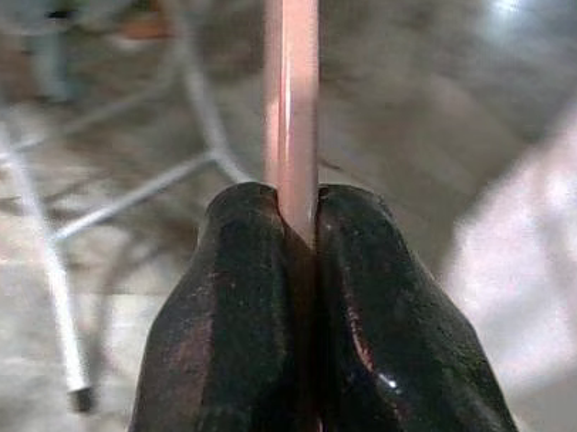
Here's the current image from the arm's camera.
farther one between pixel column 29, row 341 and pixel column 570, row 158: pixel column 29, row 341
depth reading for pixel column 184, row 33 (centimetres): 91
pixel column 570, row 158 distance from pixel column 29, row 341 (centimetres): 79
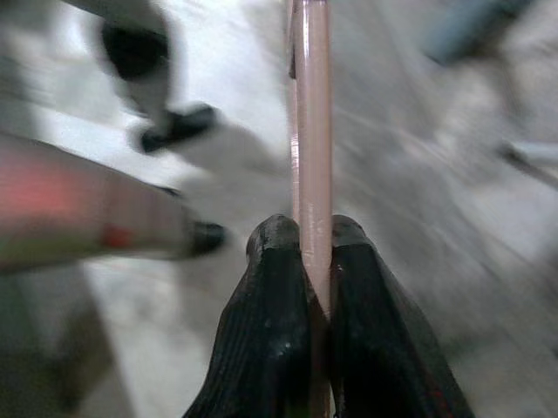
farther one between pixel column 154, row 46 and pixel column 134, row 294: pixel column 134, row 294
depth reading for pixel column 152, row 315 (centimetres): 74
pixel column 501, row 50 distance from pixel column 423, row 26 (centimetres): 21
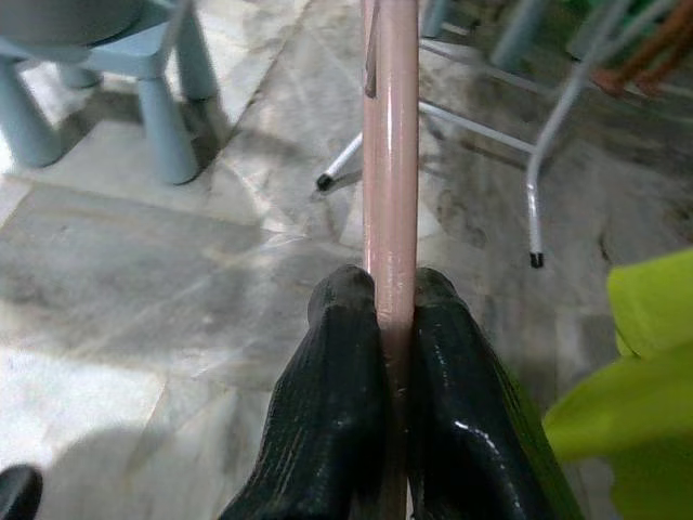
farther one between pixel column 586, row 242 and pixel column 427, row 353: pixel column 586, row 242
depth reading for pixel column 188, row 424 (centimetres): 71
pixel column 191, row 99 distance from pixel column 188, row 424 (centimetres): 72
